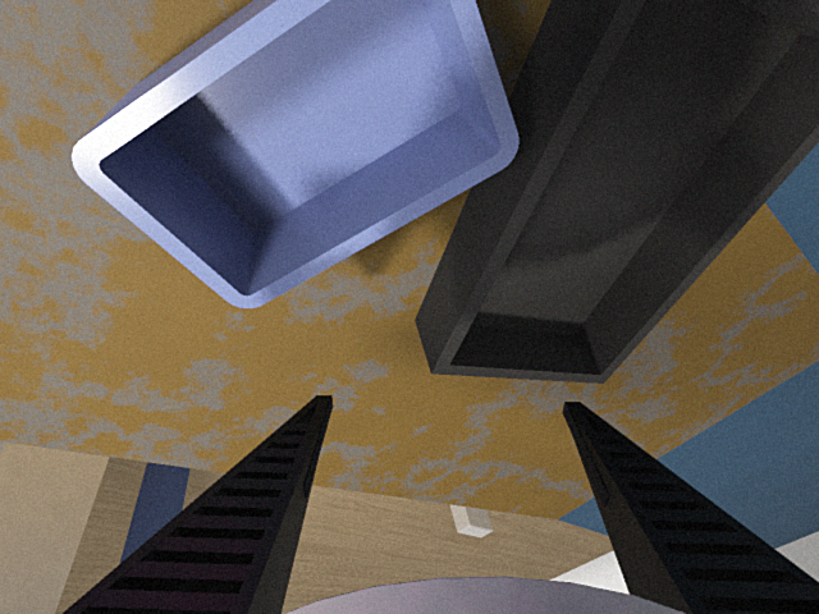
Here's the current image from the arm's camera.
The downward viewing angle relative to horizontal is 47 deg.
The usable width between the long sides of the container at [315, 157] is 4.5 centimeters.
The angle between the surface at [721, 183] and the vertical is 0 deg.
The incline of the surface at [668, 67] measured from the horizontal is 0 deg.
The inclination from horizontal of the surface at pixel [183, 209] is 90 deg.
